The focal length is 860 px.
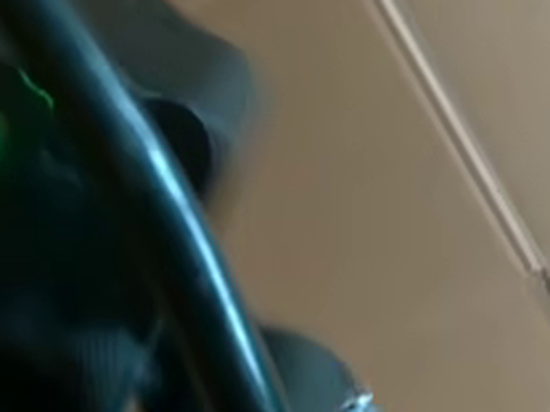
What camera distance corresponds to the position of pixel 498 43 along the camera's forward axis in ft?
2.510

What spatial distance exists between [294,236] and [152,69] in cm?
72.0

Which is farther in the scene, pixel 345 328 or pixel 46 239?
pixel 345 328

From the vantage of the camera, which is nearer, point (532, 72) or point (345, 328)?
point (532, 72)

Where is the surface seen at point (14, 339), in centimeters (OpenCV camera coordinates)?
(-4.9, 2.5, 16.9)

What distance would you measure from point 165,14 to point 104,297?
0.059 m

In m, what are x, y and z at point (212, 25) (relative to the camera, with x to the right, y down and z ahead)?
(-0.058, -0.174, 0.823)

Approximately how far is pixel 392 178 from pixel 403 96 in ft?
0.267

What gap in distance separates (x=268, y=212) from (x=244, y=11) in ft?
0.658

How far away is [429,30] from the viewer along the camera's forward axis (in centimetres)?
77.5

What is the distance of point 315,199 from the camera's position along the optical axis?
853 mm

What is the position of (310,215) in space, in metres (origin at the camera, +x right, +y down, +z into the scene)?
(0.037, 0.009, 0.860)

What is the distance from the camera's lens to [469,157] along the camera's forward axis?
0.804 meters

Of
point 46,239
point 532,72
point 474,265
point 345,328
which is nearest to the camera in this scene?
point 46,239

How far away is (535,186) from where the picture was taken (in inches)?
31.42

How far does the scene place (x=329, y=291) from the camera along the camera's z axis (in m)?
0.882

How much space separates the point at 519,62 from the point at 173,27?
0.648 m

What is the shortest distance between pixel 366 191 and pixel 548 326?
225 millimetres

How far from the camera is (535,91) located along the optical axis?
77.0cm

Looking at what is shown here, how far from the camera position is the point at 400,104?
80.4 centimetres

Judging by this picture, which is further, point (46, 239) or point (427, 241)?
point (427, 241)

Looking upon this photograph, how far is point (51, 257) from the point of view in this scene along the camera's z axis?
0.162m

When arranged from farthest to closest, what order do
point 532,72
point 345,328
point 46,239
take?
1. point 345,328
2. point 532,72
3. point 46,239
